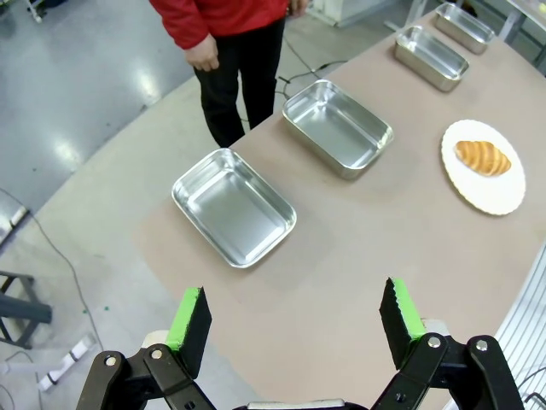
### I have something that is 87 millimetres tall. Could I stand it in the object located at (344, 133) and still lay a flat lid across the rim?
No.

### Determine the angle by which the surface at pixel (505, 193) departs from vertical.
About 84°.

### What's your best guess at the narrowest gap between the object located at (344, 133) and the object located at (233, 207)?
About 97 millimetres.

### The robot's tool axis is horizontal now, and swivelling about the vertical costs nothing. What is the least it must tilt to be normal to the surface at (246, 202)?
About 89°.

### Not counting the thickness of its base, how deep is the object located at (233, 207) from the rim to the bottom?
About 52 millimetres.

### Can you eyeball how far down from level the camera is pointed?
About 68°.

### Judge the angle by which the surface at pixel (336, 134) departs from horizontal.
About 1°.

